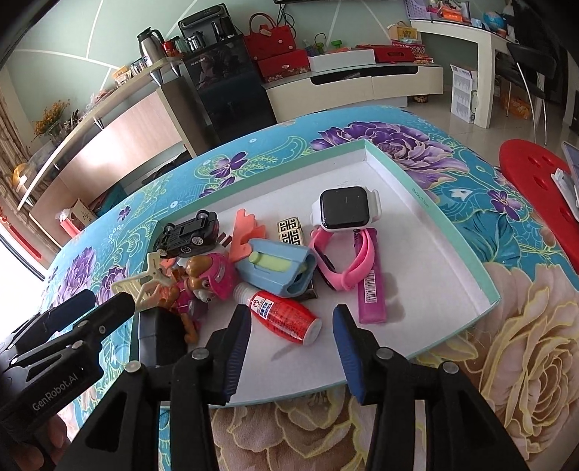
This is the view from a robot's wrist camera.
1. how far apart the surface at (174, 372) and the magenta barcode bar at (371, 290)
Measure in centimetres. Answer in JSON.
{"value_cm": 13}
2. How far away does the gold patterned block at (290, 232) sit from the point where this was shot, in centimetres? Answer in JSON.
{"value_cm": 20}
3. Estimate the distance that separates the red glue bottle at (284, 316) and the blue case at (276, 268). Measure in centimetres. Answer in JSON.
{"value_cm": 4}
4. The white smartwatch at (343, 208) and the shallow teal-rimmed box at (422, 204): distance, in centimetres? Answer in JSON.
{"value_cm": 8}
